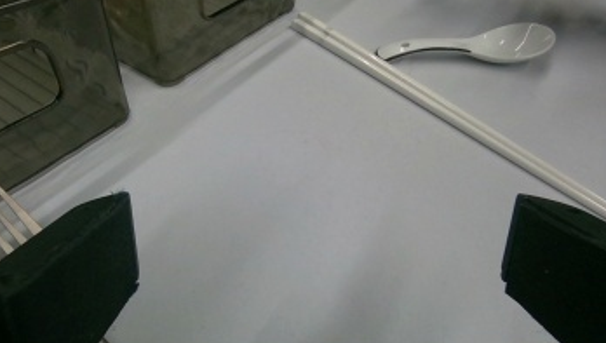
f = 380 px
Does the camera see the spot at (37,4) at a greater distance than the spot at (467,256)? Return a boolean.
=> False
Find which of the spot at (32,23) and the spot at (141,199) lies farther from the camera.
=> Probably the spot at (141,199).
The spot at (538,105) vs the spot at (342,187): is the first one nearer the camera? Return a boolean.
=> False
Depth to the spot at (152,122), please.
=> Roughly 21.5 cm.
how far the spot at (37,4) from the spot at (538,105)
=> Roughly 29.7 cm.
